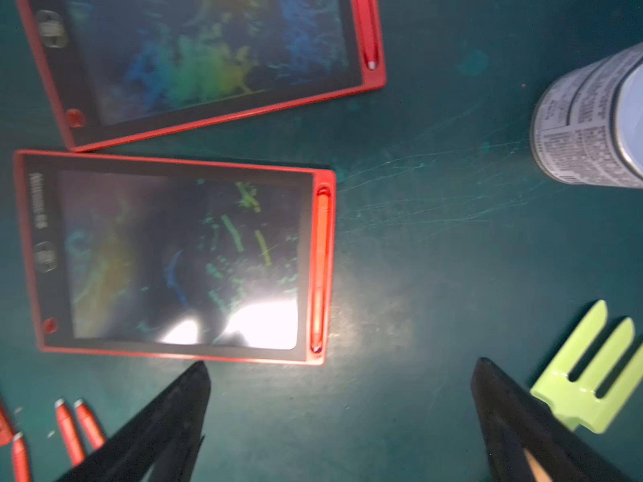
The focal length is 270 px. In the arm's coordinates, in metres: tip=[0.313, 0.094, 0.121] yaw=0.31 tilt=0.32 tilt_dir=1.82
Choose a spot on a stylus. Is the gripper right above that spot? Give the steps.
Stylus: pixel (321, 266)
Going straight down, the gripper lands at: (333, 274)
Error right in the image ≈ -0.010 m
Error up in the image ≈ 0.006 m
Image right, in the arm's axes = (cos(yaw), sin(yaw)) = (cos(0.31), sin(0.31)) = (0.952, 0.305)
Image up, in the arm's axes = (-sin(yaw), cos(yaw)) = (-0.305, 0.952)
Move = error right × image right + error up × image up = -0.010 × (0.952, 0.305) + 0.006 × (-0.305, 0.952) = (-0.011, 0.003) m
New position = tip + move = (0.313, 0.094) + (-0.011, 0.003) = (0.302, 0.097) m
Distance to move = √((-0.011)² + 0.003²) = 0.011 m
Lined up (within 0.02 m)? 0.011 < 0.02, so yes
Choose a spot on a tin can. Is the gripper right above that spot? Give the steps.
Tin can: pixel (633, 109)
Going straight down, the gripper lands at: (333, 274)
Error right in the image ≈ 0.148 m
Error up in the image ≈ 0.099 m
Image right, in the arm's axes = (cos(yaw), sin(yaw)) = (cos(0.31), sin(0.31)) = (0.952, 0.305)
Image up, in the arm's axes = (-sin(yaw), cos(yaw)) = (-0.305, 0.952)
Move = error right × image right + error up × image up = 0.148 × (0.952, 0.305) + 0.099 × (-0.305, 0.952) = (0.111, 0.139) m
New position = tip + move = (0.313, 0.094) + (0.111, 0.139) = (0.424, 0.233) m
Distance to move = √(0.111² + 0.139²) = 0.178 m
Lined up (within 0.02 m)? 0.178 ≥ 0.02, so no
